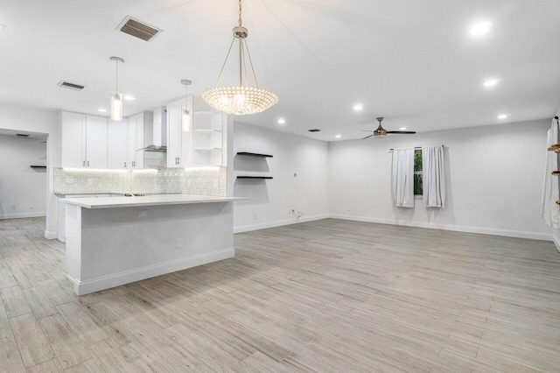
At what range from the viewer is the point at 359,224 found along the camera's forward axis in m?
8.17

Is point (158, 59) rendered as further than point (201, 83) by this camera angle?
No

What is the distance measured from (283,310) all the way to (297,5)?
2.67 m

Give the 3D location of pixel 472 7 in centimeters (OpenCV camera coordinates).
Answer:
(154, -143, 223)

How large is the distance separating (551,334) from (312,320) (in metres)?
1.92

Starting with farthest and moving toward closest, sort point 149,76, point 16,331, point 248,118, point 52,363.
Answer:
1. point 248,118
2. point 149,76
3. point 16,331
4. point 52,363

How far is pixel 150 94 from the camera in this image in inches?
180

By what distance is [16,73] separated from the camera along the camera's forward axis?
3.72m

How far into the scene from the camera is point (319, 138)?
9.05 metres

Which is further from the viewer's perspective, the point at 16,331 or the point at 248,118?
the point at 248,118

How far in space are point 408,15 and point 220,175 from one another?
10.9ft

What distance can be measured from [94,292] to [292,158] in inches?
242

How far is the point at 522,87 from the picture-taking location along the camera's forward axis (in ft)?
13.3

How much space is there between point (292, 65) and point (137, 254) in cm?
299

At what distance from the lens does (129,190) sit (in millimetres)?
6738

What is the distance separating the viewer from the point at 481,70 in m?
3.47

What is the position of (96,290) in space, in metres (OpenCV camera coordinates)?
(-2.02, 1.14, 3.08)

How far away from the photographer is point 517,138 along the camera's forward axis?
6.34m

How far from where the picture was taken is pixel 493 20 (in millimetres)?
2412

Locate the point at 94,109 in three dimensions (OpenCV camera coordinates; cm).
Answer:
(-365, -153, 552)

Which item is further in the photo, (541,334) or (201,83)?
(201,83)

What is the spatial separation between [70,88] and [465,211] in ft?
28.3

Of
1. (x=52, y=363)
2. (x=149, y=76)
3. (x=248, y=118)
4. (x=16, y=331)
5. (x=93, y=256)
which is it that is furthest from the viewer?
(x=248, y=118)
